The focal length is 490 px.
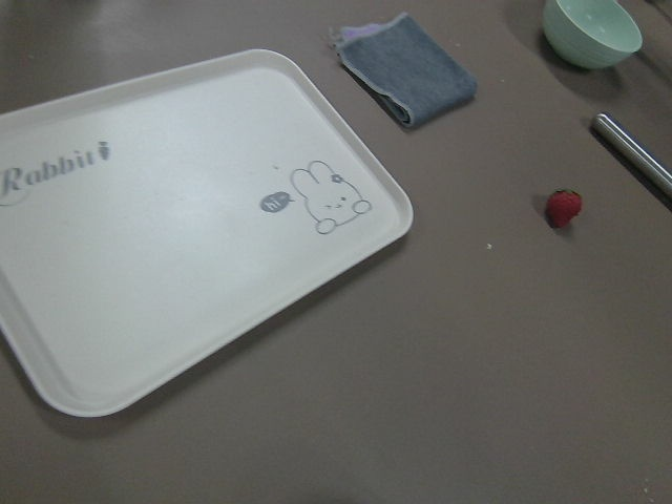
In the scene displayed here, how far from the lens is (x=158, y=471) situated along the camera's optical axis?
28.1 centimetres

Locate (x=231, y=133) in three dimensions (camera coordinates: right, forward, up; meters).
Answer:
(-0.088, 0.411, 0.102)

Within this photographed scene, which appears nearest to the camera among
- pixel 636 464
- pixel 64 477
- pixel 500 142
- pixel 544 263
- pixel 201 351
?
pixel 64 477

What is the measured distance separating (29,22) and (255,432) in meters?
0.373

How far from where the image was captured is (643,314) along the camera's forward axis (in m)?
0.469

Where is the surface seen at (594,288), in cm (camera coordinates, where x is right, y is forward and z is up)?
(24.6, 46.5, -3.2)

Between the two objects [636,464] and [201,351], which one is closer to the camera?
[201,351]

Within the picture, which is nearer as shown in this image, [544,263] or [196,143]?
[196,143]

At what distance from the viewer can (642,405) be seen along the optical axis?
0.416 m

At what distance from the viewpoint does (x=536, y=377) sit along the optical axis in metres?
0.395

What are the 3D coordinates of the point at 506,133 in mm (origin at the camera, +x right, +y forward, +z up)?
(186, 534, 132)

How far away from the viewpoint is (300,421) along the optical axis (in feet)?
1.049

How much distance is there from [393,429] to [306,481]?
0.229 feet

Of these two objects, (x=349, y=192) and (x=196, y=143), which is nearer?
(x=196, y=143)

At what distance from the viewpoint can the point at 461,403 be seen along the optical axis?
36.3 cm

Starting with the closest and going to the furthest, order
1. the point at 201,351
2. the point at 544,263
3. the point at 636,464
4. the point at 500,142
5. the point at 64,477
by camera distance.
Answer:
the point at 64,477 → the point at 201,351 → the point at 636,464 → the point at 544,263 → the point at 500,142

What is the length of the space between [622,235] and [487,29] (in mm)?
309

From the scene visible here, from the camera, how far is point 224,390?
313 mm

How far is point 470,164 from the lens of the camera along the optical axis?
49.2cm

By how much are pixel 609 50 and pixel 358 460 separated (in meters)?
0.567

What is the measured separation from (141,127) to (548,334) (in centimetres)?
37.7

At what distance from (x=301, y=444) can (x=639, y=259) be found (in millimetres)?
405

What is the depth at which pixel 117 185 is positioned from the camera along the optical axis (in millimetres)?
355
